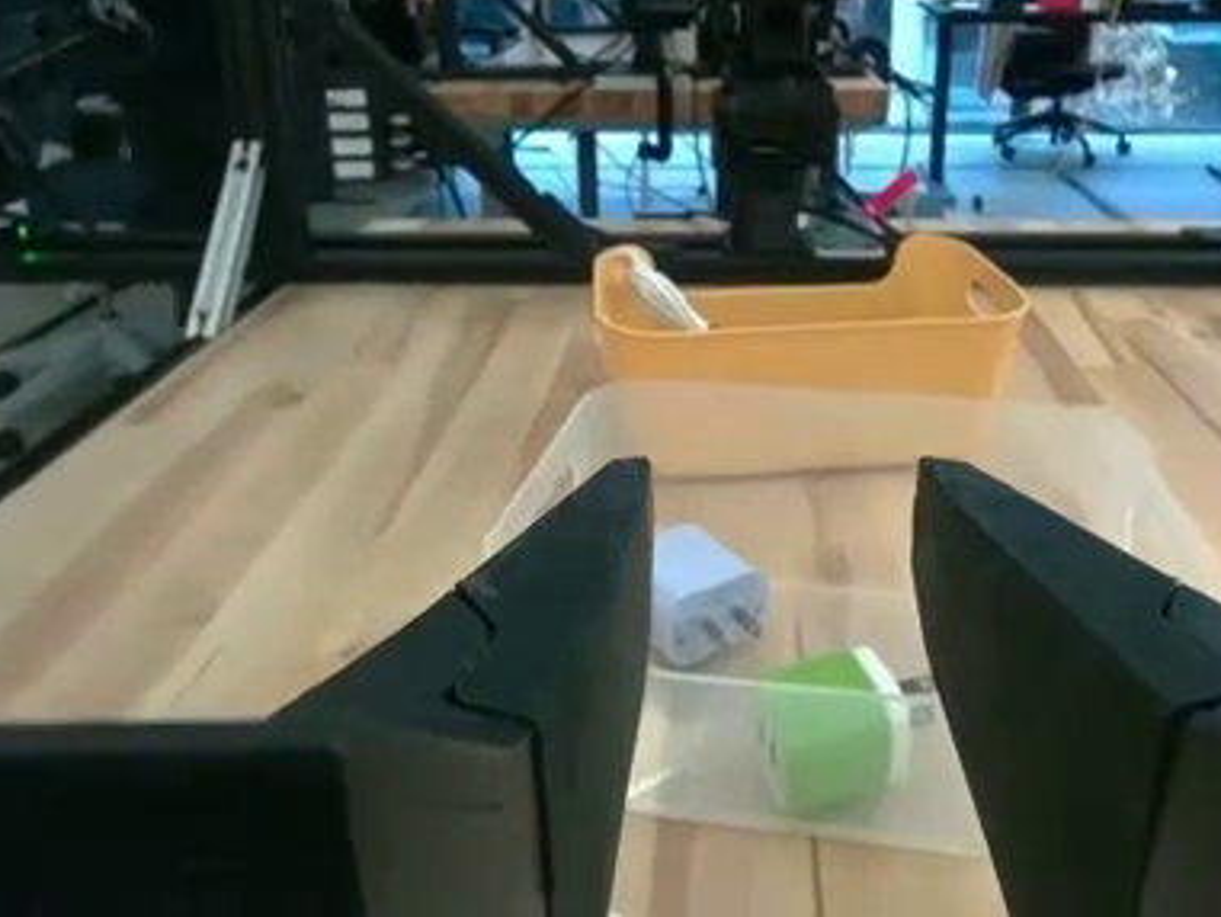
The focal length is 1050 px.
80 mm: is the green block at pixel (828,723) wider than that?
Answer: Nope
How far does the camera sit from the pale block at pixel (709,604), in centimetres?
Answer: 35.9
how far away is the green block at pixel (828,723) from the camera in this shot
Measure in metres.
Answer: 0.290
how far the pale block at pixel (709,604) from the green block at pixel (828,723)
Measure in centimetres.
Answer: 7.8
